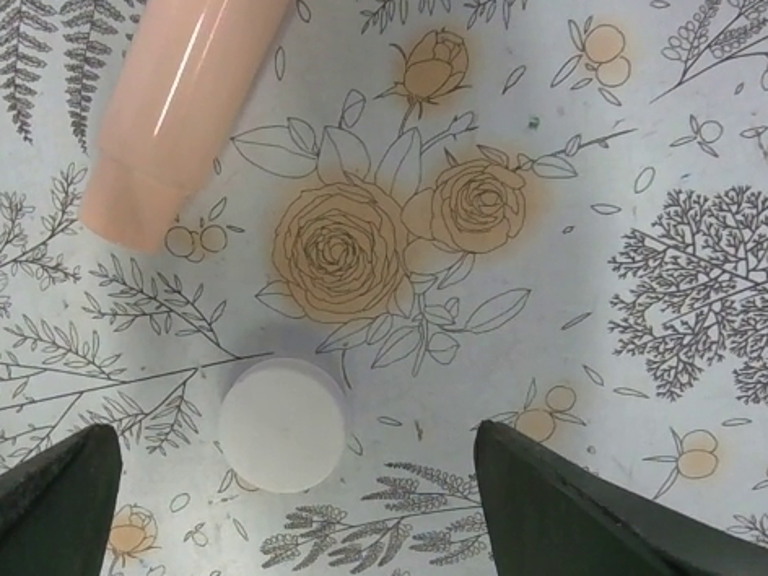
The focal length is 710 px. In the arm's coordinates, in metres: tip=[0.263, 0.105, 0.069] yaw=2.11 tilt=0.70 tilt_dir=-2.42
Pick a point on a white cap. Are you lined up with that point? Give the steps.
White cap: at (280, 428)
Where the gripper would land, going straight down: (329, 379)
Offset right in the image ≈ -0.014 m
Offset up in the image ≈ -0.015 m
Image right, in the arm's axes = (cos(yaw), sin(yaw)) = (cos(2.11), sin(2.11)) = (-0.513, 0.858)
Image up, in the arm's axes = (-sin(yaw), cos(yaw)) = (-0.858, -0.513)
Move = offset right × image right + offset up × image up = -0.014 × (-0.513, 0.858) + (-0.015) × (-0.858, -0.513) = (0.020, -0.004) m
Goal = tip + move = (0.263, 0.105) + (0.020, -0.004) = (0.283, 0.101) m
Length of the move = √(0.020² + (-0.004)²) = 0.02040 m
Lined up (within 0.02 m)? 0.02040 ≥ 0.02, so no
